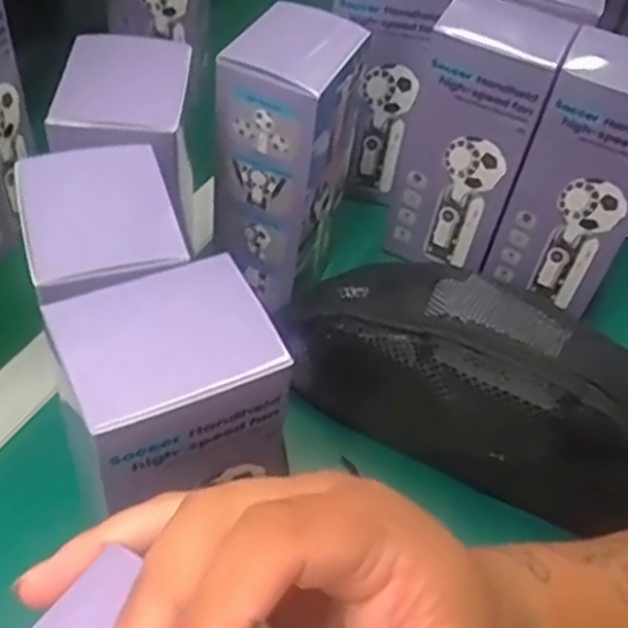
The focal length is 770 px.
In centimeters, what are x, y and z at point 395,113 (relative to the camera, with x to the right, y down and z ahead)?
(6.2, -15.2, 58.3)

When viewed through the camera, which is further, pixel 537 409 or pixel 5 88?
pixel 5 88

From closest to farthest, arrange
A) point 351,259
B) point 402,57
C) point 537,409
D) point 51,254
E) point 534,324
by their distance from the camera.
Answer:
point 51,254, point 537,409, point 534,324, point 402,57, point 351,259

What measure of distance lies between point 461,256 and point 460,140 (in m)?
0.100

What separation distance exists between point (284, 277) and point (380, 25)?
188 mm

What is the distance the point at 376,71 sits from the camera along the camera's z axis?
1.834 feet

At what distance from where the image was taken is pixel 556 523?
1.548 ft

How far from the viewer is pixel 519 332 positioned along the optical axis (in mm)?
466

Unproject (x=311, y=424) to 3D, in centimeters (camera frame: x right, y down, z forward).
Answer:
(-0.2, 7.2, 51.0)

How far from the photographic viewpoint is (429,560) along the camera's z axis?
0.244 metres

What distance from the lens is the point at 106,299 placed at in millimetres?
307

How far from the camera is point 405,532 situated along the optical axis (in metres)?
0.244

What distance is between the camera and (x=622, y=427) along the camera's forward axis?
43.1 cm

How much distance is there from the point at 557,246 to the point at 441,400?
0.170 m

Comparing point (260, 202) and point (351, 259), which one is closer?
point (260, 202)

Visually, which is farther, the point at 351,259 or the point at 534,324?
the point at 351,259

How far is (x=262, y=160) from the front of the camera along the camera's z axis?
1.498 feet

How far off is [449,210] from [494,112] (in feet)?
0.290

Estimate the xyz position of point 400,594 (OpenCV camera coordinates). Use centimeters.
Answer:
(2.6, 8.4, 23.5)

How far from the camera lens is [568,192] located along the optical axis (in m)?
0.507

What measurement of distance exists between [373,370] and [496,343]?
73mm

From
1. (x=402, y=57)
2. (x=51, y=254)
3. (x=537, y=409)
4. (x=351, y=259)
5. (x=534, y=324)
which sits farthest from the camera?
(x=351, y=259)

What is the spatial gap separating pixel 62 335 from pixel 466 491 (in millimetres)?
289
